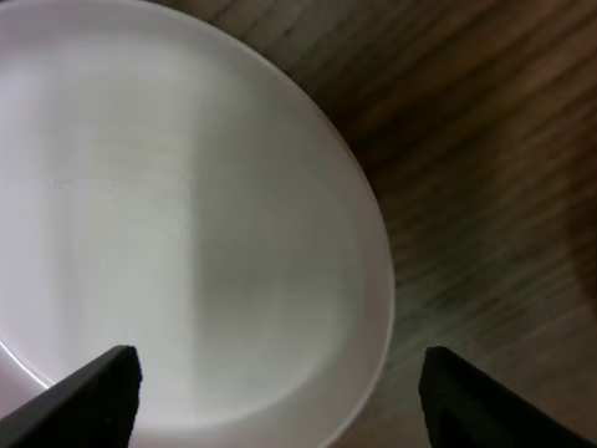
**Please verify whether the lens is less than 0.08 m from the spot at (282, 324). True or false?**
false

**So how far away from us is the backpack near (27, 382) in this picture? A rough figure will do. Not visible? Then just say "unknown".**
unknown

